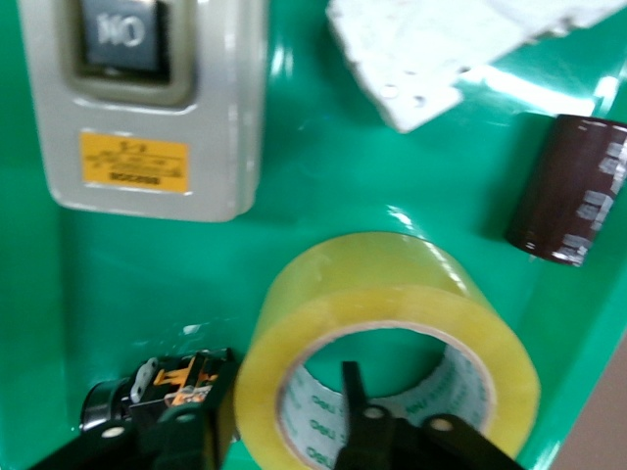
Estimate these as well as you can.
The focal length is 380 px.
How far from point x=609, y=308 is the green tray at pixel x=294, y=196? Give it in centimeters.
approximately 13.1 centimeters
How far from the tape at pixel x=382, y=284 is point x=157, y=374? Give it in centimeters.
approximately 12.2 centimeters
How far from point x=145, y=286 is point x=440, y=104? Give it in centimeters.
approximately 14.4 centimeters
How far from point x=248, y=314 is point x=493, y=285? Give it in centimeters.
approximately 11.2 centimeters
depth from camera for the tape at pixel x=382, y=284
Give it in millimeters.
approximately 118 millimeters
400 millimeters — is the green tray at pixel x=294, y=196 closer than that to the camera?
yes
